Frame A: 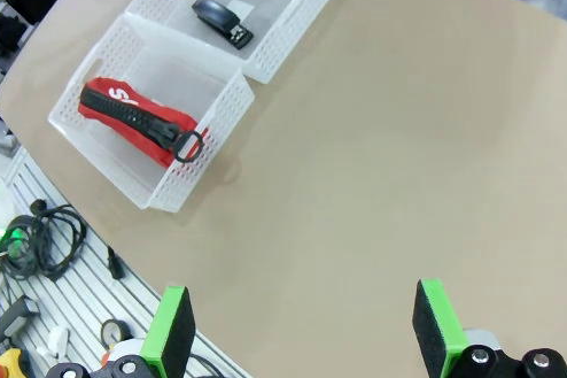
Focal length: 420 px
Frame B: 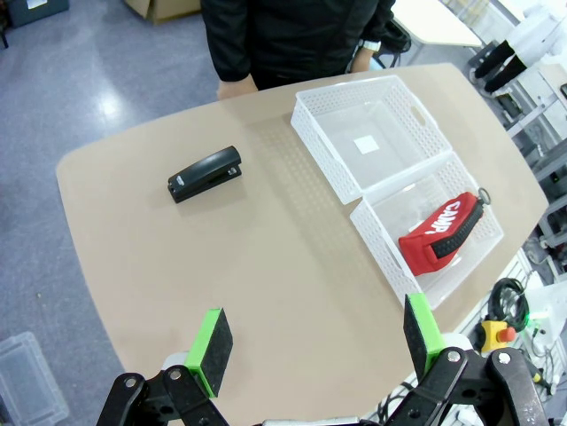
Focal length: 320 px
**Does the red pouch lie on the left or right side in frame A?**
left

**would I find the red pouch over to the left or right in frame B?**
right

